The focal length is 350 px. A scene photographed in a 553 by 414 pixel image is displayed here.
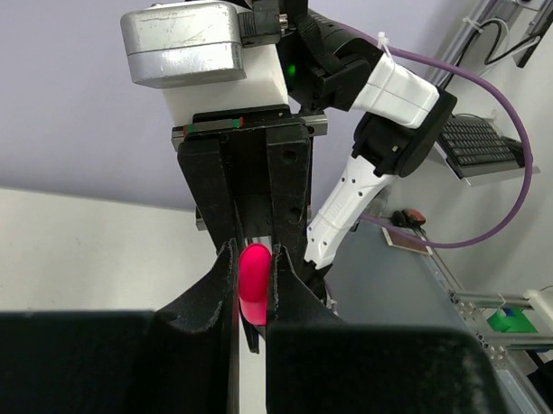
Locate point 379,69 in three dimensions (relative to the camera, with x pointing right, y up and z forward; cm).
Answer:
(9.7, 12.9, 33.1)

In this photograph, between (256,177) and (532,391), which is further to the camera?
(532,391)

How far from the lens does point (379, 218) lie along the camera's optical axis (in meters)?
1.082

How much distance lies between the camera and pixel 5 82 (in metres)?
0.612

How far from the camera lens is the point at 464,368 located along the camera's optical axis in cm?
3.2

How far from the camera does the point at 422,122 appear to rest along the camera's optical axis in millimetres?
449

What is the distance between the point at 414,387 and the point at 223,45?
0.122 m

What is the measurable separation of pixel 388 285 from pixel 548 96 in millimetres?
721

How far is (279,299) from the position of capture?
0.087 meters

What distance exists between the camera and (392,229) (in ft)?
3.254

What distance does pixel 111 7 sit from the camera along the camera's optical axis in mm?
572

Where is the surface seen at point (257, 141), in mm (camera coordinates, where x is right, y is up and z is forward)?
(-10, 33, 176)

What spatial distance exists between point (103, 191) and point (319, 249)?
52.0 centimetres

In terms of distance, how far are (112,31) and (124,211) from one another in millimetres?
349

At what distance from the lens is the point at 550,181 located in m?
1.249

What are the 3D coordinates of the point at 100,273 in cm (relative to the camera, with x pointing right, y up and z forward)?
(-30.9, -11.8, 61.5)

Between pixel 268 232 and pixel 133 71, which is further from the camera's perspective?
pixel 268 232

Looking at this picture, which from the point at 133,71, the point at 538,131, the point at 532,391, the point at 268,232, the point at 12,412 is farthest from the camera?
the point at 538,131

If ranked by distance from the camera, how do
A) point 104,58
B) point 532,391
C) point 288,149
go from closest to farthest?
1. point 288,149
2. point 104,58
3. point 532,391

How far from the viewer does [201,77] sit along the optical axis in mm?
131

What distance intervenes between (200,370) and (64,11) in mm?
700

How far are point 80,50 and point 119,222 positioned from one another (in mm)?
323

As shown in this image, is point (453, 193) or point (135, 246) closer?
point (135, 246)
